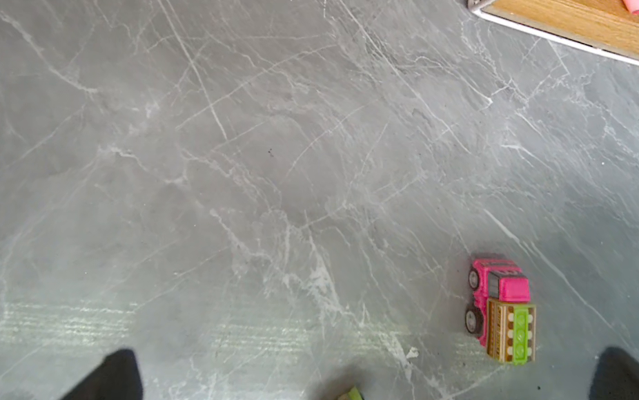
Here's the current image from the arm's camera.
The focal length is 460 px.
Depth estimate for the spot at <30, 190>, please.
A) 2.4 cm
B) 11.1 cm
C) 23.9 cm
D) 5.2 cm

C

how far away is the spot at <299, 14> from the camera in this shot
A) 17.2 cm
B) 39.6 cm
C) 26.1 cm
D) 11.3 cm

C

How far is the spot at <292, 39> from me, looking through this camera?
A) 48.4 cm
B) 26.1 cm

B

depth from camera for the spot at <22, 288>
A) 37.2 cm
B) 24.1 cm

B

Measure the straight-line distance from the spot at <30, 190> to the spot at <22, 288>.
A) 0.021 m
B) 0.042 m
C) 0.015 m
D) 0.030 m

B

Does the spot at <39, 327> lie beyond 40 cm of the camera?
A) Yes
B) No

B

